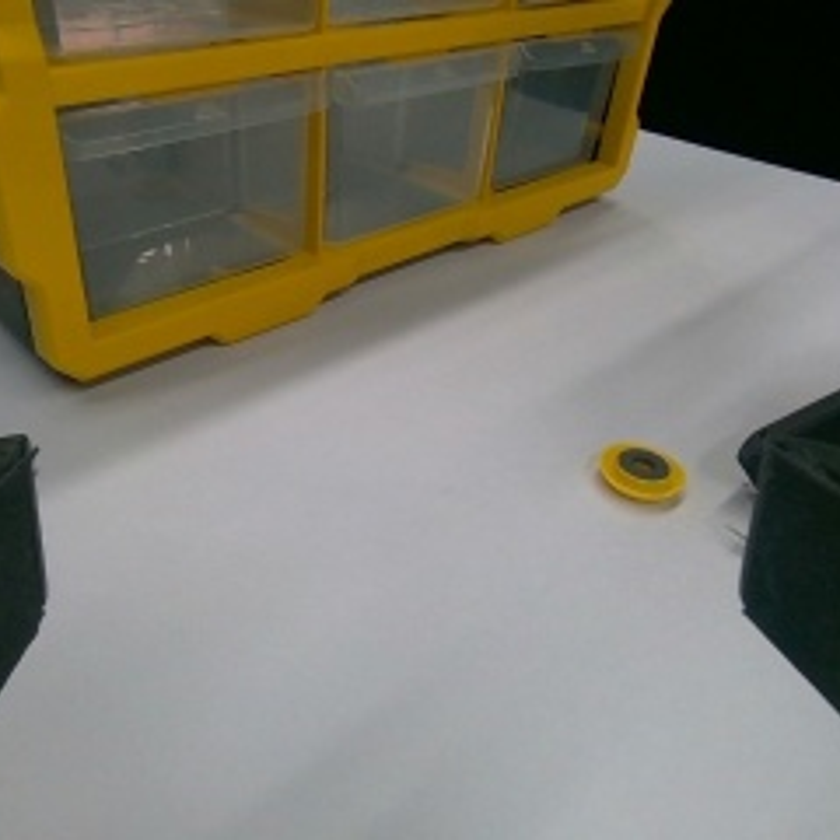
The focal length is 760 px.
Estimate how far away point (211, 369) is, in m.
0.32
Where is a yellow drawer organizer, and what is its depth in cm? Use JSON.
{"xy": [187, 159], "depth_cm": 29.6}
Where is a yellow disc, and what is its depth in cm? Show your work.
Location: (638, 470)
Opposite edges: (599, 462), (684, 483)
Size in the image = √((684 − 599)² + (483 − 462)²) = 88 px
True size ≈ 2.8 cm
Distance = focal length × true size ÷ size in the image = 760 × 2.8 ÷ 88 = 24.2 cm
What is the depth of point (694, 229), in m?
0.46
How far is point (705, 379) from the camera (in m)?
0.33
